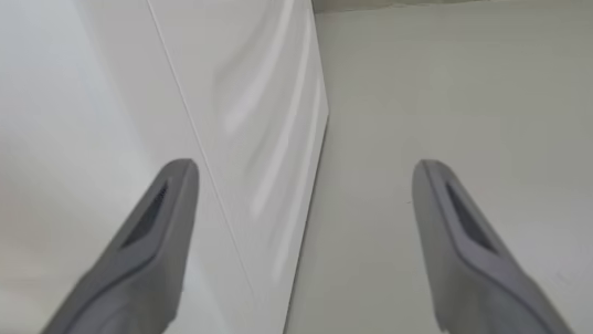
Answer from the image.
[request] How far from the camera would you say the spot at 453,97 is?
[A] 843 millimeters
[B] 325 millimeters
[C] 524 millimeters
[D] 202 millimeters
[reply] A
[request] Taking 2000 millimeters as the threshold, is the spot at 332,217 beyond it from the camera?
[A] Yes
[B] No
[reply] B
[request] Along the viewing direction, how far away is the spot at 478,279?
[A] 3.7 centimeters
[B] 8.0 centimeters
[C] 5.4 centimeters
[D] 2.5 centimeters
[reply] B
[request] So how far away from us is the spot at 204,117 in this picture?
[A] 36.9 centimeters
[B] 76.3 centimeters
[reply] A
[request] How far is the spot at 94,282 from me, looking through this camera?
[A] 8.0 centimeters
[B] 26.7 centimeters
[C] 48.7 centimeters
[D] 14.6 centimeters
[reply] A
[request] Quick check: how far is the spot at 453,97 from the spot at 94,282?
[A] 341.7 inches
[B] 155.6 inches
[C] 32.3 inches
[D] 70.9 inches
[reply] C
